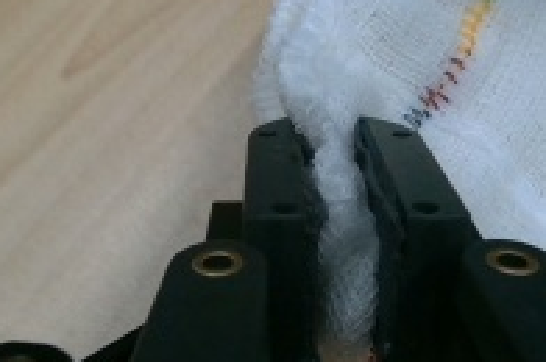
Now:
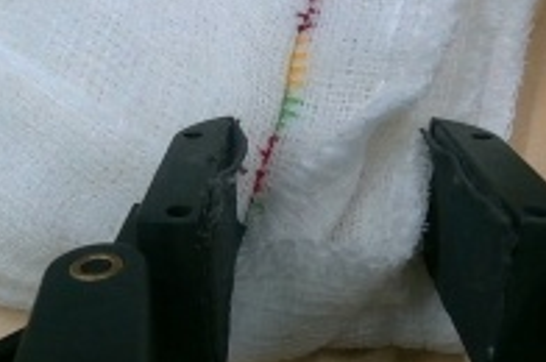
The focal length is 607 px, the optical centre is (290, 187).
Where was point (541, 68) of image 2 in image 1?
out of view
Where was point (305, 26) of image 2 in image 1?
out of view
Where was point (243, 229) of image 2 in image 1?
moved
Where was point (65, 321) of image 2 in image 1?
on the gripper
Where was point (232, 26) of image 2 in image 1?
out of view
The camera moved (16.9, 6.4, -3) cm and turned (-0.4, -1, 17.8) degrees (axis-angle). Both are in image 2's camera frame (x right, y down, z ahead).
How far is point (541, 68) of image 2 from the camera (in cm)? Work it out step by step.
Match in image 1: out of view, so can't triangulate
Estimated depth ~ 12.6 cm
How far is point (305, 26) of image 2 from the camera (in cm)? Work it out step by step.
Match in image 1: out of view, so can't triangulate
Estimated depth ~ 11.0 cm
